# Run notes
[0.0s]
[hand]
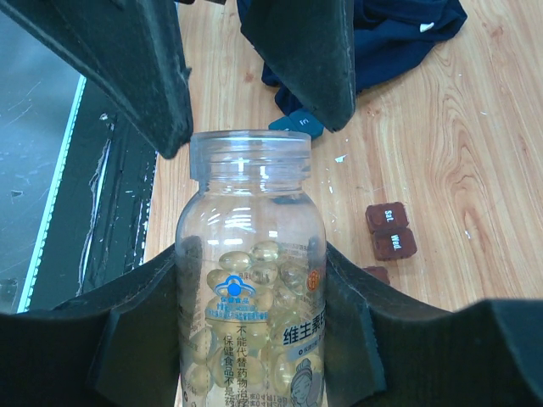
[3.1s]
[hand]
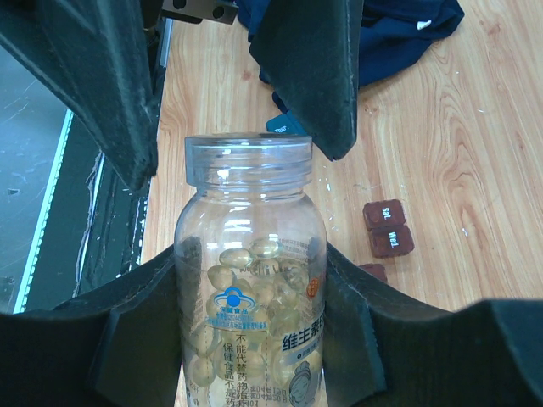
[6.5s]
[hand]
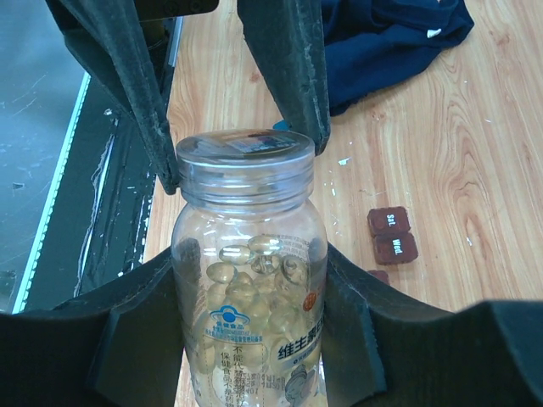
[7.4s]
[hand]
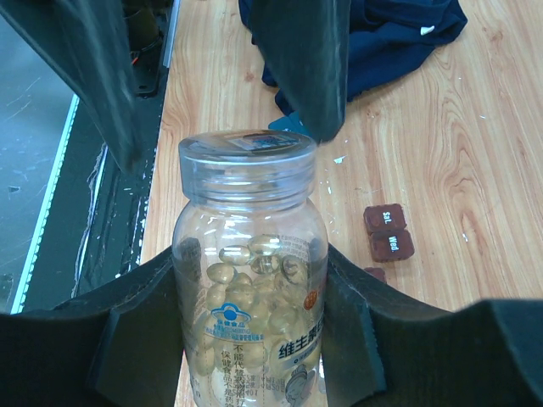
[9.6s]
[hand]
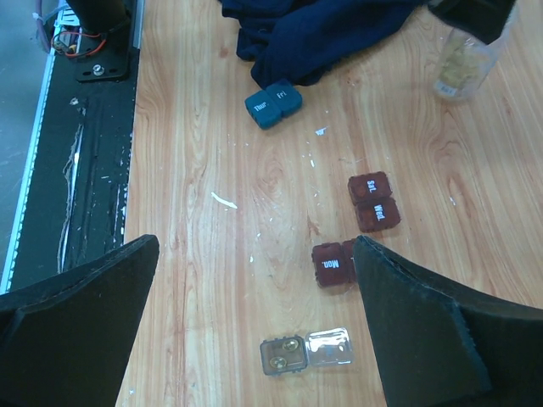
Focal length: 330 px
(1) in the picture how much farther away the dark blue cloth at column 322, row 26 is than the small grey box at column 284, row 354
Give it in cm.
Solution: Looks like 8.0 centimeters.
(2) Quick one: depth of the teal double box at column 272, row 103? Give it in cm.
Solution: 37.3 centimeters from the camera.
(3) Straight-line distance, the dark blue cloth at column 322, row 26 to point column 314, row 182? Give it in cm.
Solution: Roughly 17.4 centimeters.
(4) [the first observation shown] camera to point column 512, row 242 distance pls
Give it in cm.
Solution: 34.4 centimeters.
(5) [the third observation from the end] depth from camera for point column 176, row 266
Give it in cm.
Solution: 10.2 centimeters or so.
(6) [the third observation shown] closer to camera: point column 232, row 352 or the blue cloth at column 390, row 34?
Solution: Point column 232, row 352 is closest.
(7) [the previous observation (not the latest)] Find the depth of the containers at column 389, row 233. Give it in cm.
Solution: Around 33.3 centimeters.
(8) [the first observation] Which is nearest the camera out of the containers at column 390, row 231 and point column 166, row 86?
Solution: That's point column 166, row 86.
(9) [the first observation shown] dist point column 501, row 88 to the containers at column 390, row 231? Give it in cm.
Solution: 26.3 centimeters
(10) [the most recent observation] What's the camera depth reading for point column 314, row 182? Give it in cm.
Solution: 36.1 centimeters, roughly.
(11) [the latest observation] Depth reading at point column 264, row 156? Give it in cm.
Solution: Approximately 37.7 centimeters.
